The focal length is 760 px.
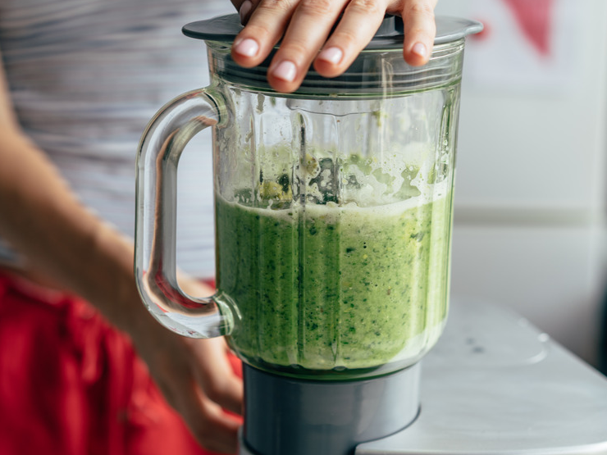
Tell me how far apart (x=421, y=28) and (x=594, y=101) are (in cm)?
125

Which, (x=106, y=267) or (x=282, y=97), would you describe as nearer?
(x=282, y=97)

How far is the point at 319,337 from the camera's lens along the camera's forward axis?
0.42 metres

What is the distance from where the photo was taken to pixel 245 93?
0.42 metres

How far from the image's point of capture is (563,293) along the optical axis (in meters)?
1.60

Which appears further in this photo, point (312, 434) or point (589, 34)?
point (589, 34)

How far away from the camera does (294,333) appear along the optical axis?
426 mm

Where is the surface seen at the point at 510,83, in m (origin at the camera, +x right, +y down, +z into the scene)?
(0.41, -0.29, 1.51)

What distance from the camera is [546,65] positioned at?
149cm

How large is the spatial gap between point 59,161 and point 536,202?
3.54 feet

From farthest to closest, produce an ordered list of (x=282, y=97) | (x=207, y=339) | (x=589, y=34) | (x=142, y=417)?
(x=589, y=34), (x=142, y=417), (x=207, y=339), (x=282, y=97)

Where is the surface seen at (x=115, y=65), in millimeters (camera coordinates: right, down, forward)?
(-189, -163, 760)

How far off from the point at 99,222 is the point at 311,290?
0.24 meters

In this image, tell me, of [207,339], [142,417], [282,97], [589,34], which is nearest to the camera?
[282,97]

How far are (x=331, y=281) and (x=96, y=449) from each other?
0.48m

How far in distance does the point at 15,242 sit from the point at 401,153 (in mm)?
389

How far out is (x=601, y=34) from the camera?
1475 mm

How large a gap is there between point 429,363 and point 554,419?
0.11 metres

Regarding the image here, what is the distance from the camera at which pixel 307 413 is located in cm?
46

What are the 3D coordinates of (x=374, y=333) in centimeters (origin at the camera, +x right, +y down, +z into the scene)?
(4, 6, 42)

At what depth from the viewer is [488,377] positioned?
55 centimetres

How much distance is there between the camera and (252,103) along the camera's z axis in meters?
0.42
